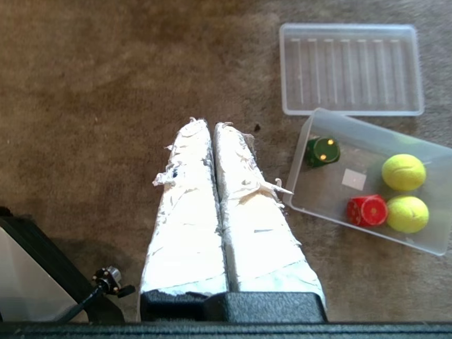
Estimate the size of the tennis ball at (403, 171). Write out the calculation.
True size ≈ 6.4 cm
Edge pixels: (403, 154), (403, 190)
Apparent size = 190 - 154 = 36 px
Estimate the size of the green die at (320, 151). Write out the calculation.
True size ≈ 5.8 cm
Edge pixels: (305, 156), (338, 146)
Apparent size = sqrt((338 - 305)^2 + (156 - 146)^2) = 34 px
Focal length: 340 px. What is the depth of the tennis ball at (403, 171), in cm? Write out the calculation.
Depth = focal length * true size / apparent size = 340 * 6.4 / 36 = 60.4 cm
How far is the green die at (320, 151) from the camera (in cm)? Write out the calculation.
Depth = focal length * true size / apparent size = 340 * 5.8 / 34 = 58.0 cm
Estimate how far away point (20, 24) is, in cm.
67.4
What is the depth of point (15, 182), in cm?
63.2
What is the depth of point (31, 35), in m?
0.670
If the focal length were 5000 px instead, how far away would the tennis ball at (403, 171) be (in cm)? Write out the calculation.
Depth = focal length * true size / apparent size = 5000 * 6.4 / 36 = 888.9 cm
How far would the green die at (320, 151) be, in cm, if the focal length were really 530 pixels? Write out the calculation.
Depth = focal length * true size / apparent size = 530 * 5.8 / 34 = 90.4 cm
